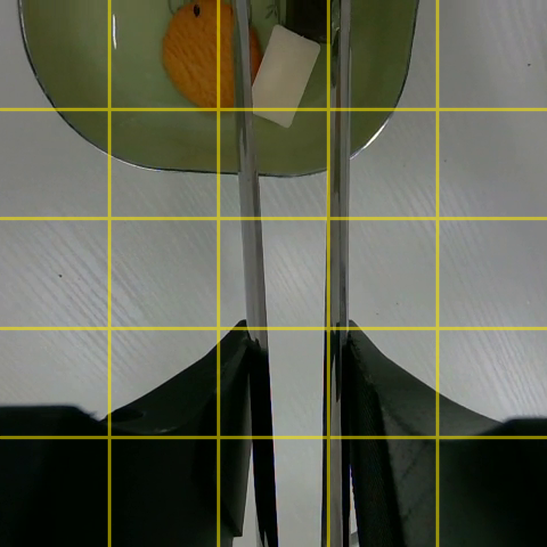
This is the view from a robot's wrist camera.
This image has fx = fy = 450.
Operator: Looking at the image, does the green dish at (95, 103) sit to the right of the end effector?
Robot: No
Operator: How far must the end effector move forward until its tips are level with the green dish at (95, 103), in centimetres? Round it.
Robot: 8
